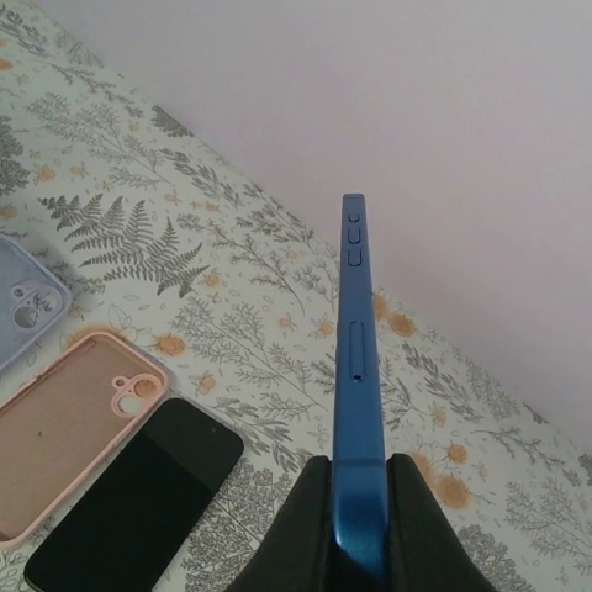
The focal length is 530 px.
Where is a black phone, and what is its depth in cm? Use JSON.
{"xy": [109, 549], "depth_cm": 33.1}
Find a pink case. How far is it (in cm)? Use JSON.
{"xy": [3, 475], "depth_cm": 33.3}
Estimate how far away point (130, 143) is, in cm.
55.5
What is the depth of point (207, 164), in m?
0.586
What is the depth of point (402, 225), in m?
0.531
